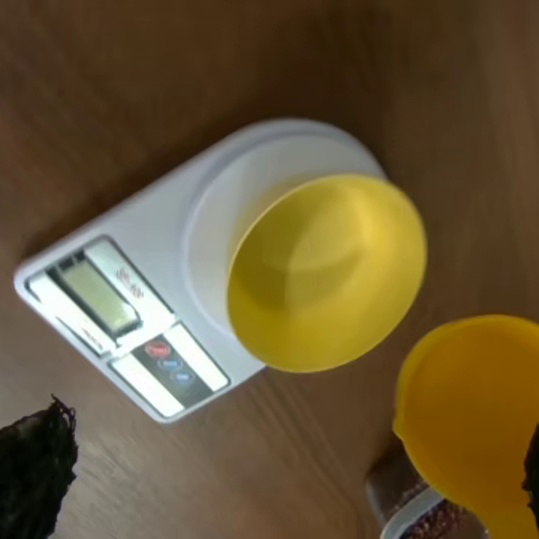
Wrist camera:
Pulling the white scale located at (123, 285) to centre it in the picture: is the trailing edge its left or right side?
Left
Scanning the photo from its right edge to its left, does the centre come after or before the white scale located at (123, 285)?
Before
